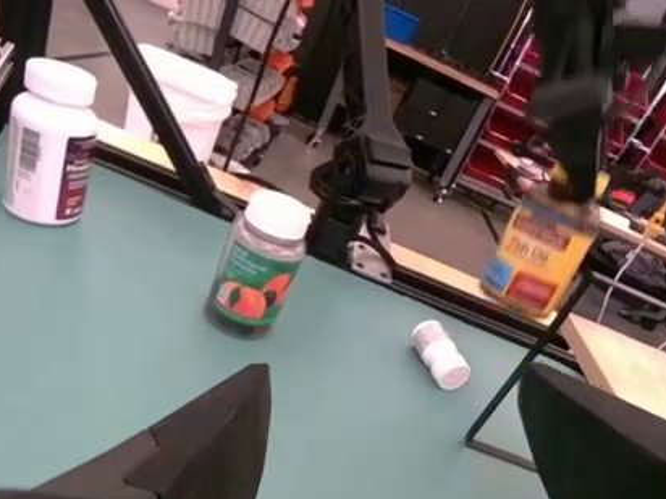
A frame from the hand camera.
- the white bottle at (52, 144) size along longest axis (centimetres): 13.5
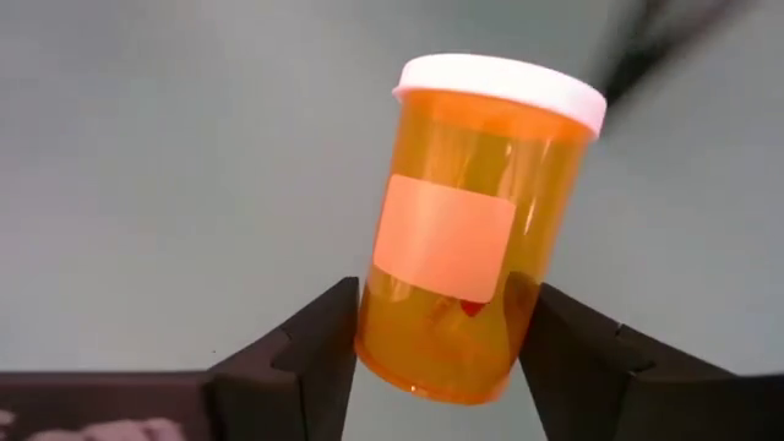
- the orange vial size along longest axis (centimetres): 6.5
